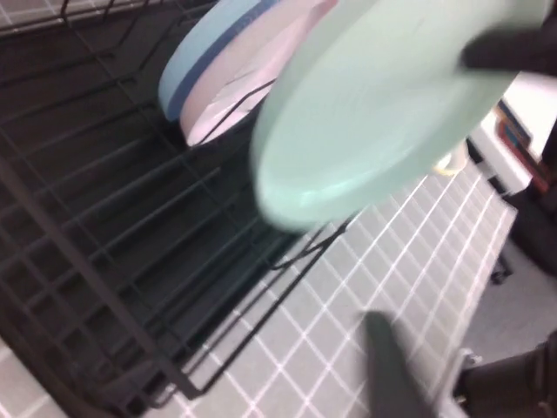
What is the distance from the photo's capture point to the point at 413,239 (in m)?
0.68

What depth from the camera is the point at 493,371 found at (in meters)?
0.57

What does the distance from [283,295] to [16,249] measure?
240 mm

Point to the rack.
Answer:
(87, 260)

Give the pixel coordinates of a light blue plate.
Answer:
[207,59]

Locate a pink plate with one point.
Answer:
(252, 78)

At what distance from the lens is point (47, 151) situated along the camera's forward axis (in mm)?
407

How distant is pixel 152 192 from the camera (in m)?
0.45

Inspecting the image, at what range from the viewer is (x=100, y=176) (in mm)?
422

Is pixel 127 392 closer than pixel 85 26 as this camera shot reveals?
Yes

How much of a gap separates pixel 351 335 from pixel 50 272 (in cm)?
29.9

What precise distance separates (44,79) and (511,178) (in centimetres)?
72.0

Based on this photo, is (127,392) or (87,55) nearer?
(127,392)

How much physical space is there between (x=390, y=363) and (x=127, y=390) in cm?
32.6

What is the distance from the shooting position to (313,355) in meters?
0.50

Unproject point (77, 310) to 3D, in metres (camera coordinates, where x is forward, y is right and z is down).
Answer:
(0.371, -0.139, 0.066)

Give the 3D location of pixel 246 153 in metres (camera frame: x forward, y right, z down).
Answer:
(0.534, -0.029, -0.064)

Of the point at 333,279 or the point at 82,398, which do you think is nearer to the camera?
the point at 82,398

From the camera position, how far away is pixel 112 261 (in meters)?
0.40

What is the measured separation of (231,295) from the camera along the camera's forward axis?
18.49 inches
